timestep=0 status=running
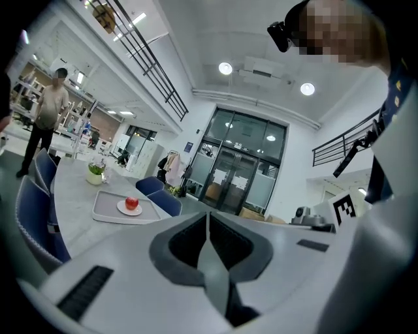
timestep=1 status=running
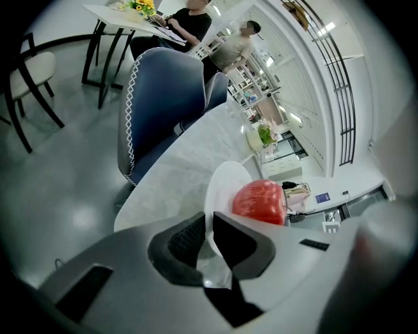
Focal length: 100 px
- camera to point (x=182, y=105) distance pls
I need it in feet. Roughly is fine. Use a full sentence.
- Relative to the camera, point (x=182, y=105) sits at a depth of 1 foot.
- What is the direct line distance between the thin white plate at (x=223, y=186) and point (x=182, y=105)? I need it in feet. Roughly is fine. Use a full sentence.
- The distance separating the thin white plate at (x=223, y=186) and point (x=182, y=105) is roughly 1 foot.
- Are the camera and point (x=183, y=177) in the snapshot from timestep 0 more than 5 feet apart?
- yes
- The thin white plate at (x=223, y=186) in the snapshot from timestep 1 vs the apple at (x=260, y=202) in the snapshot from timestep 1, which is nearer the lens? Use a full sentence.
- Checking the thin white plate at (x=223, y=186) in the snapshot from timestep 1 against the apple at (x=260, y=202) in the snapshot from timestep 1, the one with less depth is the apple.
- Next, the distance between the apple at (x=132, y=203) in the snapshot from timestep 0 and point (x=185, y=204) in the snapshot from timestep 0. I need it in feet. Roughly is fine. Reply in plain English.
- Straight-line distance, the apple at (x=132, y=203) in the snapshot from timestep 0 to point (x=185, y=204) in the snapshot from timestep 0: 10 feet.
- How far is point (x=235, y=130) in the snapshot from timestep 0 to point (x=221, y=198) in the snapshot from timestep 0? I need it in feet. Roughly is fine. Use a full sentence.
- The estimated distance from point (x=221, y=198) in the snapshot from timestep 0 to point (x=235, y=130) in the snapshot from timestep 0 is 10 feet.
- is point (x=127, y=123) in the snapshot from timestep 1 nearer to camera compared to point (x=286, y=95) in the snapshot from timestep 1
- yes
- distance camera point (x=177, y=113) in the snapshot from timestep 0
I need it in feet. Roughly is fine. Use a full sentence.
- Point (x=177, y=113) in the snapshot from timestep 0 appears at a camera distance of 13 feet.
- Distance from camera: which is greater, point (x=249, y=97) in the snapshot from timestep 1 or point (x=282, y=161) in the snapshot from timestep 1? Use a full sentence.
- Between point (x=249, y=97) in the snapshot from timestep 1 and point (x=282, y=161) in the snapshot from timestep 1, the greater distance from the camera belongs to point (x=282, y=161) in the snapshot from timestep 1.
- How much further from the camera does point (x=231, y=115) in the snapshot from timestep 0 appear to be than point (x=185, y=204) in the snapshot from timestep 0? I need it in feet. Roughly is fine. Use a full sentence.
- Point (x=231, y=115) in the snapshot from timestep 0 is more remote from the camera than point (x=185, y=204) in the snapshot from timestep 0 by 4 feet.
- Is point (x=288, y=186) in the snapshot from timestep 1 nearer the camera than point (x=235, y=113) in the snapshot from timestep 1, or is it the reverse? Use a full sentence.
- For point (x=288, y=186) in the snapshot from timestep 1 versus point (x=235, y=113) in the snapshot from timestep 1, closer to the camera is point (x=235, y=113) in the snapshot from timestep 1.
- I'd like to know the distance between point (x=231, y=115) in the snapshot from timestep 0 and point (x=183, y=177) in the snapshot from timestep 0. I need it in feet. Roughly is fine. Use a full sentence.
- The direct distance between point (x=231, y=115) in the snapshot from timestep 0 and point (x=183, y=177) in the snapshot from timestep 0 works out to 12 feet.
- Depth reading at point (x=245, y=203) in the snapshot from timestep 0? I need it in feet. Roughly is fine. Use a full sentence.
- Point (x=245, y=203) in the snapshot from timestep 0 appears at a camera distance of 12 feet.
